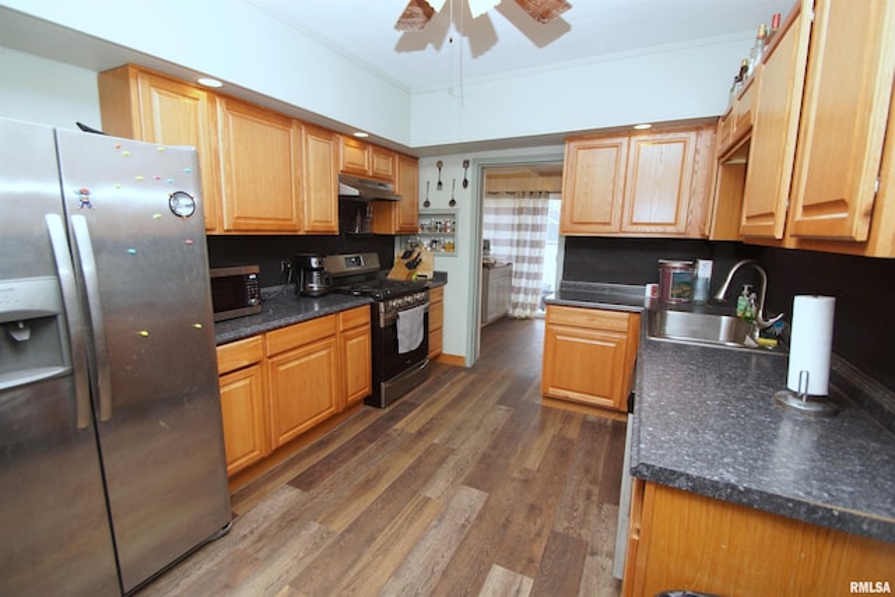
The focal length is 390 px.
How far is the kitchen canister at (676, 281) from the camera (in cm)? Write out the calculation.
Edges: (676, 260), (676, 302)
Actual span ≈ 32.0 cm
Span in pixels = 302 - 260 = 42 px
Distance = focal length · actual span / span in pixels = 390 · 32.0 / 42 = 297.1 cm
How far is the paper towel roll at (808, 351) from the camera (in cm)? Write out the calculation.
Edges: (815, 295), (807, 395)
Actual span ≈ 29.1 cm
Span in pixels = √((815 - 807)² + (395 - 295)²) = 100 px
Distance = focal length · actual span / span in pixels = 390 · 29.1 / 100 = 113.5 cm
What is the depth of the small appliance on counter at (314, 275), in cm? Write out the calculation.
Edges: (311, 253), (311, 296)
Actual span ≈ 31.4 cm
Span in pixels = 296 - 253 = 43 px
Distance = focal length · actual span / span in pixels = 390 · 31.4 / 43 = 284.8 cm
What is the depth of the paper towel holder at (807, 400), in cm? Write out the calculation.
Edges: (799, 372), (835, 413)
Actual span ≈ 16.6 cm
Span in pixels = √((835 - 799)² + (413 - 372)²) = 55 px
Distance = focal length · actual span / span in pixels = 390 · 16.6 / 55 = 117.7 cm
